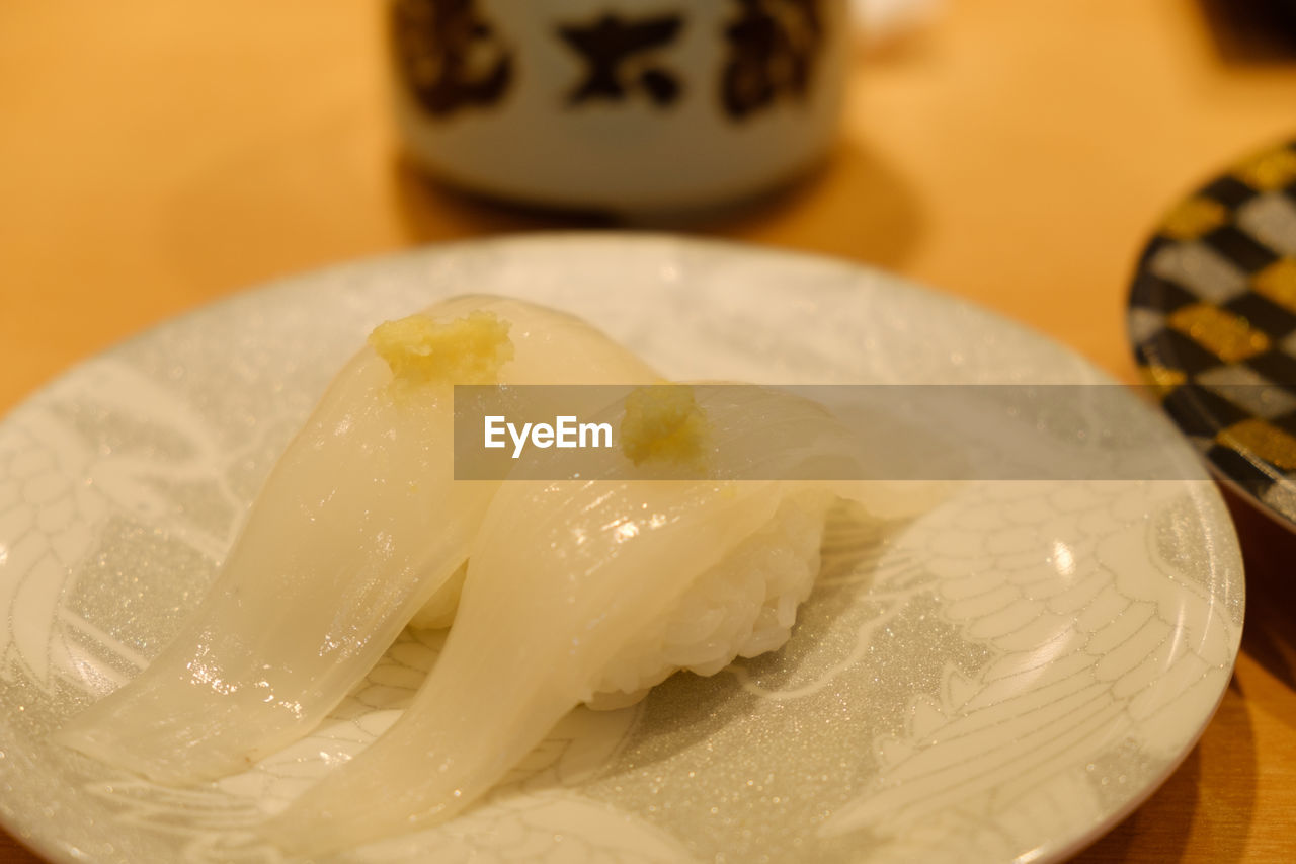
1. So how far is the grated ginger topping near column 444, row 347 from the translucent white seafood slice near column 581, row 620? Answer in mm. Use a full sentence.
Measured in 3D, the distance from the grated ginger topping near column 444, row 347 to the translucent white seafood slice near column 581, row 620 is 39 mm.
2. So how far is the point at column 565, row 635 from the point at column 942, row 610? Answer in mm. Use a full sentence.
Measured in 3D, the distance from the point at column 565, row 635 to the point at column 942, row 610 is 49 mm.
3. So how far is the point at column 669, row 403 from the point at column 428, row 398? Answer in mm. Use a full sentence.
Measured in 3D, the distance from the point at column 669, row 403 to the point at column 428, row 398 is 31 mm.
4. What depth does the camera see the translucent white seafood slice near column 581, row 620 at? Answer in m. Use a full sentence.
The translucent white seafood slice near column 581, row 620 appears at a camera distance of 0.189 m.
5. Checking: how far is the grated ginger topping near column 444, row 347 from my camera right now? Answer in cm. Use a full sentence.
The grated ginger topping near column 444, row 347 is at a depth of 20.7 cm.
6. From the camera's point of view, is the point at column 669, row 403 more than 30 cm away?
No
